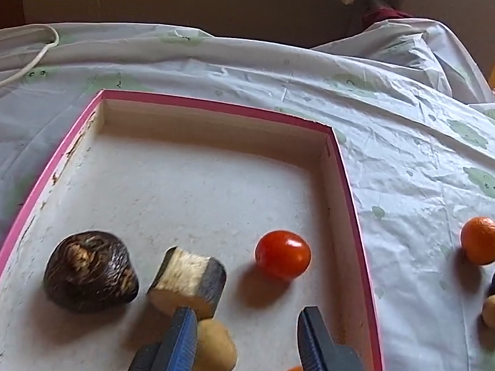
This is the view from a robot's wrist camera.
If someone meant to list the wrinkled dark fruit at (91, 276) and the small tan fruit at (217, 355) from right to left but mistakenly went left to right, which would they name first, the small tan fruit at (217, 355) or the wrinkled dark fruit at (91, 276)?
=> the wrinkled dark fruit
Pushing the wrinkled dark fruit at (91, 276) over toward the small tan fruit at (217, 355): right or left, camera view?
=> right
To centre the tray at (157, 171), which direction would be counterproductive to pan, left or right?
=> right
